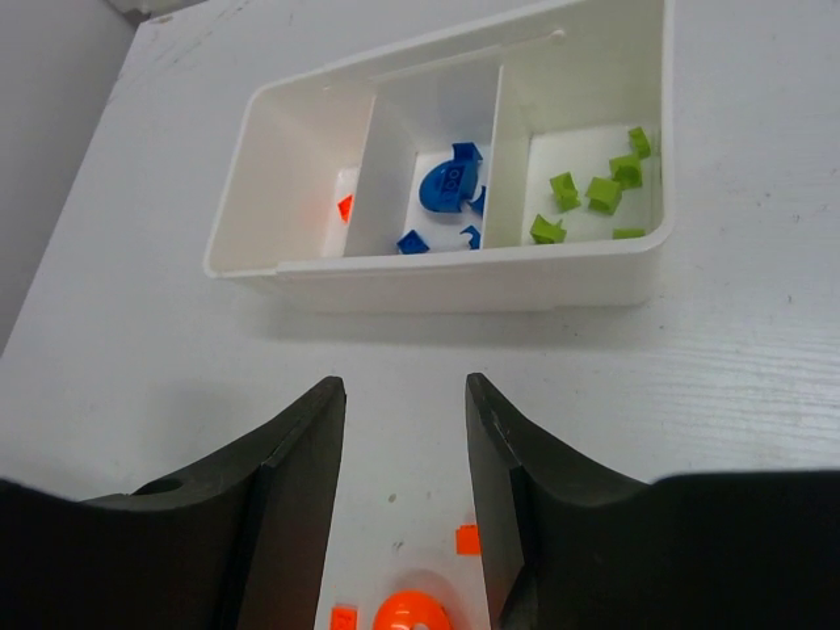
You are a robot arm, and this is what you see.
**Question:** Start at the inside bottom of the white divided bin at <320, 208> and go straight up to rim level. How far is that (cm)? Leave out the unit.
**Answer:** 8.7

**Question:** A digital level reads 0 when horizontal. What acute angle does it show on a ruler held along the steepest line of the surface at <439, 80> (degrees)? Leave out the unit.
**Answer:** 88

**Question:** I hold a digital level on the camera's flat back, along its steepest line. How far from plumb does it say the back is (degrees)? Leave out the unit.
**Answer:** 57

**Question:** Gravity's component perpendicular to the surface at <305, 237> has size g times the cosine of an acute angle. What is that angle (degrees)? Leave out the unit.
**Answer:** 84

